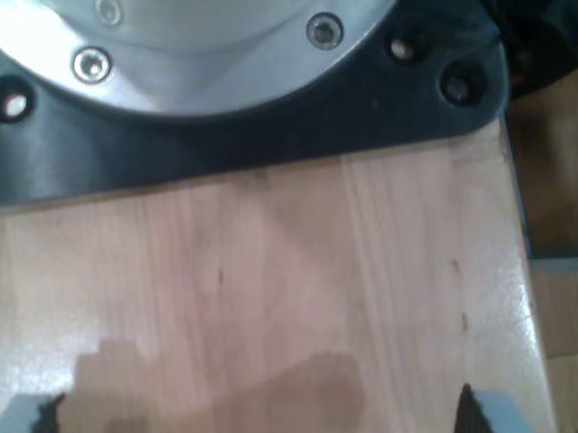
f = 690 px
Q1. How far away does pixel column 372, row 354 sit from the point where this was shot? [cm] Tell me briefly.
A1. Somewhere near 17.5 cm.

Q2. How far away does pixel column 221, row 32 sit from the point where this was shot? [cm] Tell me briefly.
A2. Somewhere near 12.1 cm.

Q3. How far away does pixel column 561, row 53 sit from the point where this was shot? [cm] Tell me briefly.
A3. Somewhere near 17.8 cm.

Q4. How far away does pixel column 450, row 194 sit from the point where this was shot? [cm] Tell me briefly.
A4. Somewhere near 17.9 cm.

Q5. How far away does pixel column 210, row 17 sit from the point where this was shot? [cm] Tell me briefly.
A5. Somewhere near 11.4 cm.

Q6. How far away does pixel column 282, row 227 sit from the point where this was shot? [cm] Tell me briefly.
A6. Somewhere near 17.5 cm.

Q7. At what distance from the camera does pixel column 465, row 138 appear? [cm] Tell me briefly.
A7. Approximately 18.1 cm.

Q8. how far is it pixel column 450, row 194 to pixel column 210, row 17
[cm] Tell me briefly.
A8. Somewhere around 8.9 cm.

